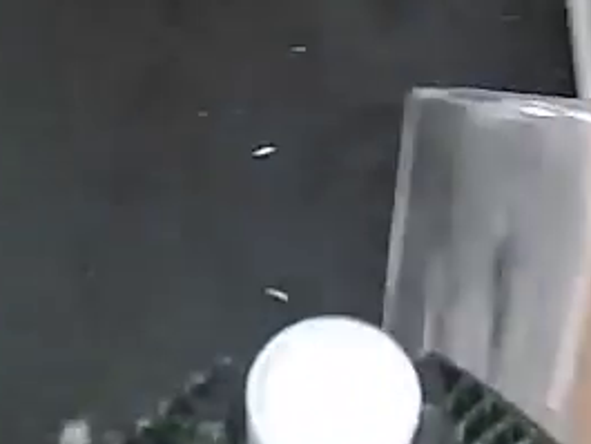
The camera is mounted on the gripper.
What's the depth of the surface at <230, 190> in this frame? 19.4cm
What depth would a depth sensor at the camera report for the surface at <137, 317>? 19.3cm
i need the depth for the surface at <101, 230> 18.9cm
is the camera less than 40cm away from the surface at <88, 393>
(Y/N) Y
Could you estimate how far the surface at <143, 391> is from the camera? 19.6cm
